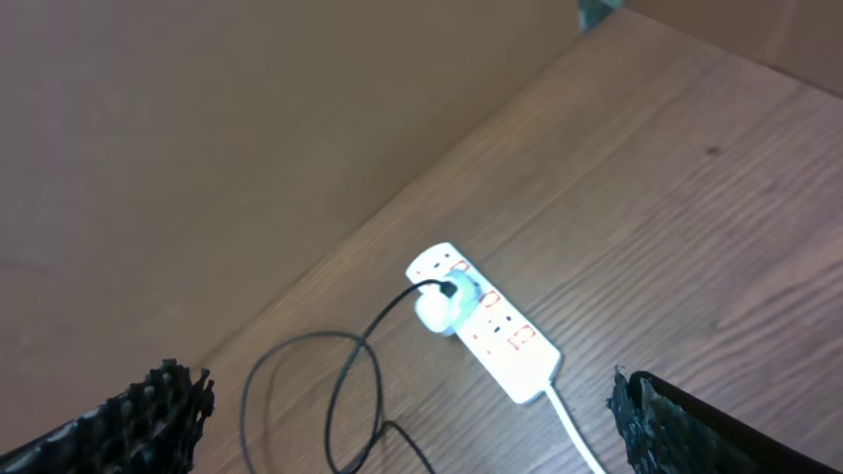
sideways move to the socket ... Right by 0.087 metres.
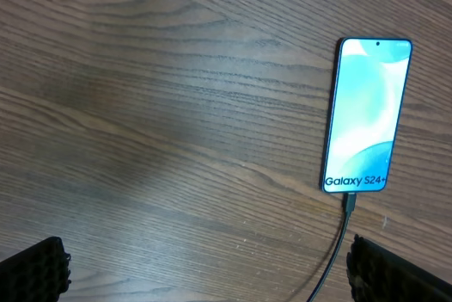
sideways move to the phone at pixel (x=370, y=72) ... Right by 0.167 metres.
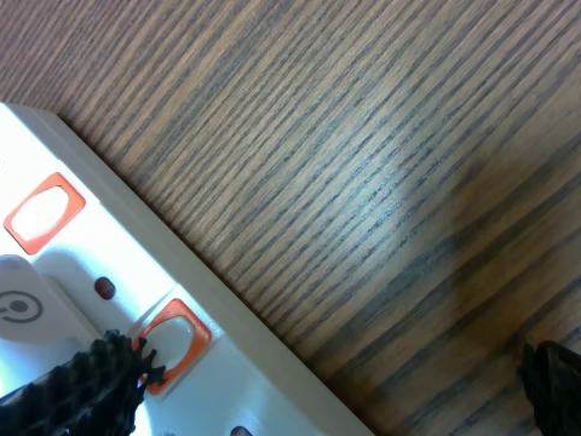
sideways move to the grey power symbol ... Left by 0.071 metres.
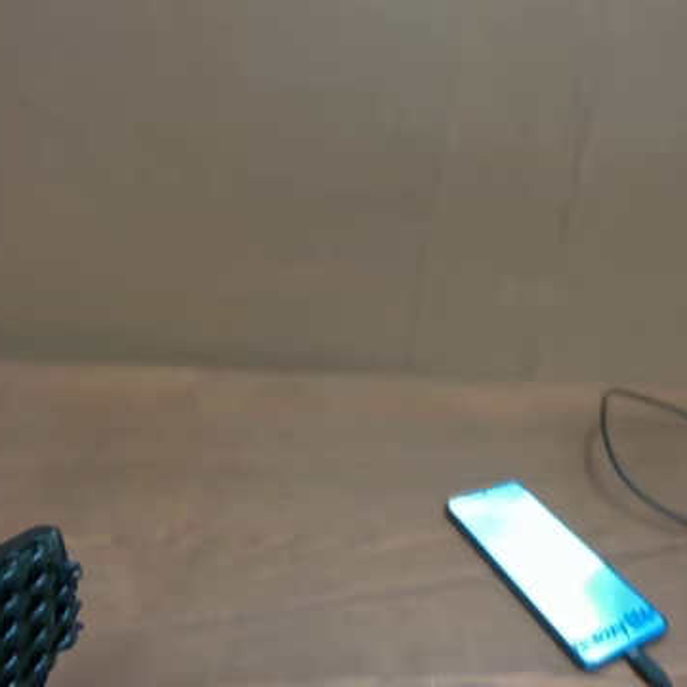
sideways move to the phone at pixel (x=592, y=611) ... Right by 0.143 metres.
